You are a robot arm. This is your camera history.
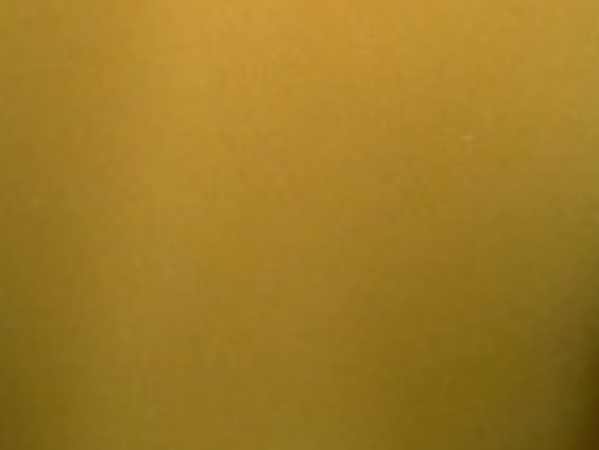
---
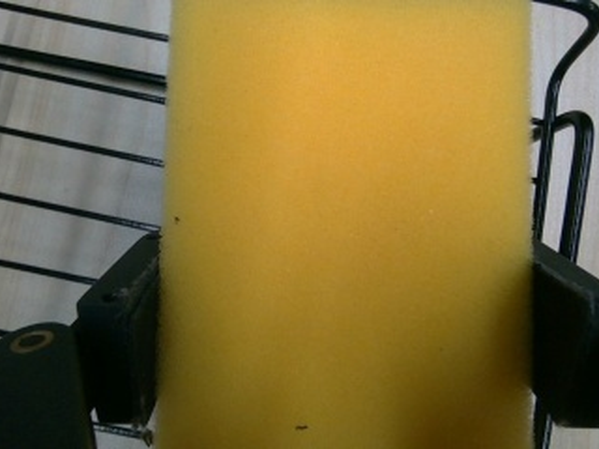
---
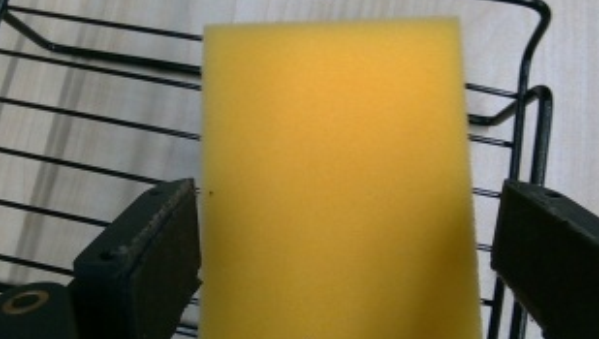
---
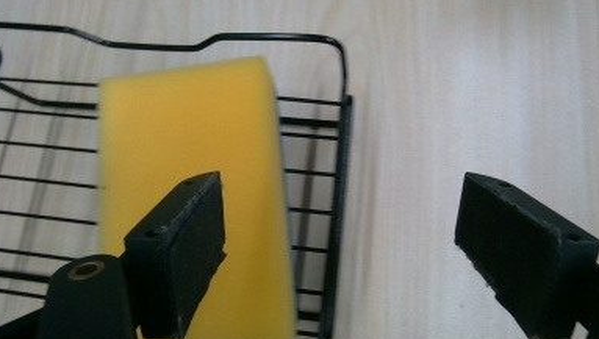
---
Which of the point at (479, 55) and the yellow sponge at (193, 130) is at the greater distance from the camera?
The point at (479, 55)

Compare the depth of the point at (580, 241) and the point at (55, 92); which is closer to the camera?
The point at (580, 241)

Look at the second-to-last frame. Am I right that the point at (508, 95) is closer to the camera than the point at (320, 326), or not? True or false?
False

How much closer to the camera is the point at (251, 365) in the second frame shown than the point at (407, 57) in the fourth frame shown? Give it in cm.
13.2 cm

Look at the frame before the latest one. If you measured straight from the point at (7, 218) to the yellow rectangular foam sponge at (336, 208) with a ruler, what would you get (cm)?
15.2 cm

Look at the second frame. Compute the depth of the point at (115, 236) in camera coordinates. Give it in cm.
14.1 cm

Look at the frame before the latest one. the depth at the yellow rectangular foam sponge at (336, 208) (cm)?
10.4 cm

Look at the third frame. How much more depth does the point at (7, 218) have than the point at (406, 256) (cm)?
7.7 cm

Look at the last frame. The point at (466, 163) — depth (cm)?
18.5 cm

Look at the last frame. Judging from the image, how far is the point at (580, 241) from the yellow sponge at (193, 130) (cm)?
12.1 cm

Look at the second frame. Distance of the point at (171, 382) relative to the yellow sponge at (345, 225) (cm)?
4.4 cm

